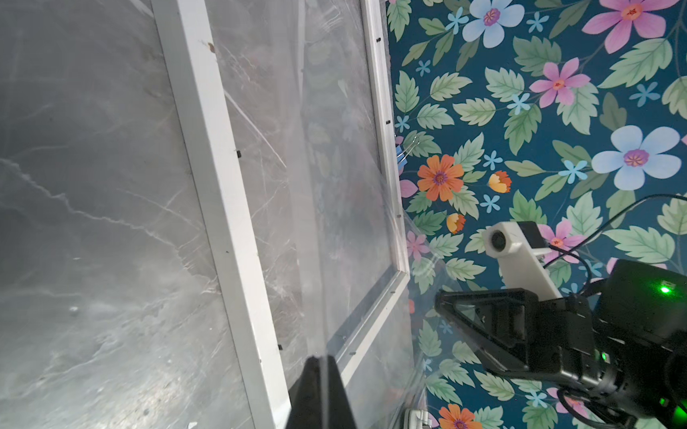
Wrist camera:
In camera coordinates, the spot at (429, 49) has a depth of 54.2 centimeters.
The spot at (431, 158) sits 56.6 centimeters from the camera.
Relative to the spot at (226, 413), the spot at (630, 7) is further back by 23.6 centimeters.
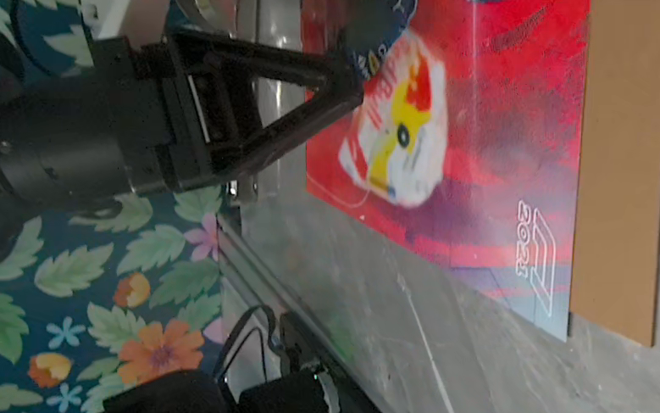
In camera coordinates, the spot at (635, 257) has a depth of 20.9 centimeters.
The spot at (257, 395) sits 50.2 centimeters from the camera.
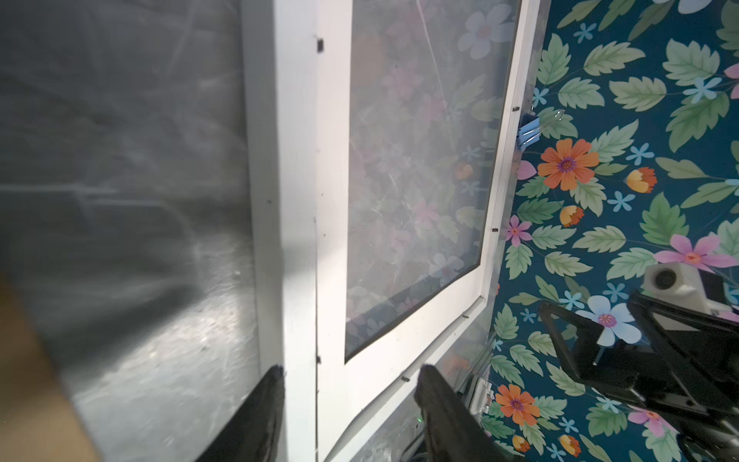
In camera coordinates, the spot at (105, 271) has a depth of 8.4 centimeters.
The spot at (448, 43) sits 21.5 centimeters from the camera.
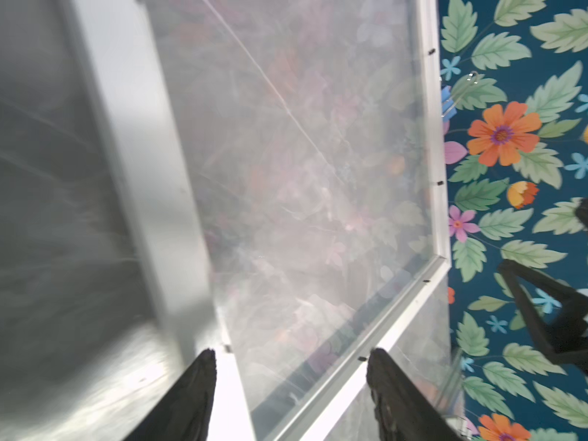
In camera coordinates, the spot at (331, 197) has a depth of 19.8 centimeters.
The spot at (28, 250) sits 8.6 centimeters from the camera.
